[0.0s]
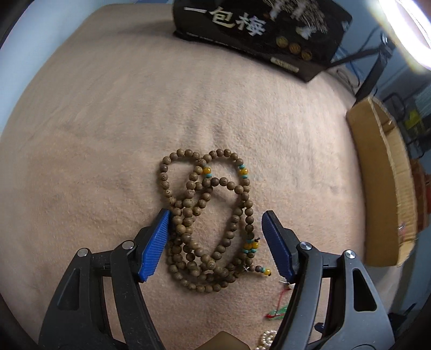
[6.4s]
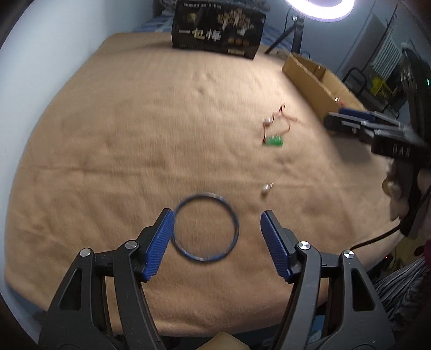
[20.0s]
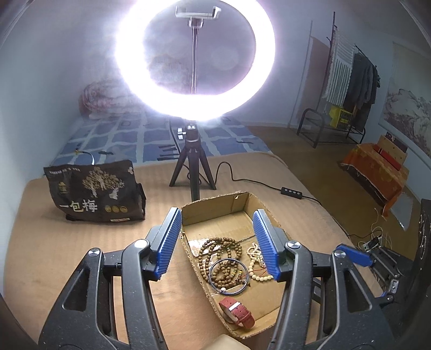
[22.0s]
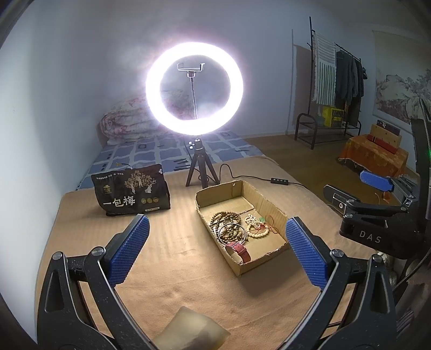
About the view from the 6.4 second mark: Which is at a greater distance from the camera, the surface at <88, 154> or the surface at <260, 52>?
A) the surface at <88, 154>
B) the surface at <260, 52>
B) the surface at <260, 52>
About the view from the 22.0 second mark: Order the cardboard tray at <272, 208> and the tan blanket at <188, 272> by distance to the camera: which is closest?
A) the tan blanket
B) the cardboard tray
A) the tan blanket
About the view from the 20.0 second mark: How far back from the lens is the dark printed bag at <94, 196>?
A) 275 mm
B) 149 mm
A) 275 mm
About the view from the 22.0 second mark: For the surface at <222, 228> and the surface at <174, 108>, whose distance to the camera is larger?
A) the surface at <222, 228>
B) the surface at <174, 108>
B) the surface at <174, 108>
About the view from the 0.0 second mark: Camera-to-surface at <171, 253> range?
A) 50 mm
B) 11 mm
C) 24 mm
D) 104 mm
D) 104 mm
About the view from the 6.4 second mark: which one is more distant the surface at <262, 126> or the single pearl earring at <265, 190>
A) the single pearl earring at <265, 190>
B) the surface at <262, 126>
B) the surface at <262, 126>
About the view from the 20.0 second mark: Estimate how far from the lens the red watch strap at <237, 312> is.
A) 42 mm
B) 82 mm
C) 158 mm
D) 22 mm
C) 158 mm
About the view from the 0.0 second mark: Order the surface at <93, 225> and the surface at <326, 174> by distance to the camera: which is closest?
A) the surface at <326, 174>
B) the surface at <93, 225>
B) the surface at <93, 225>
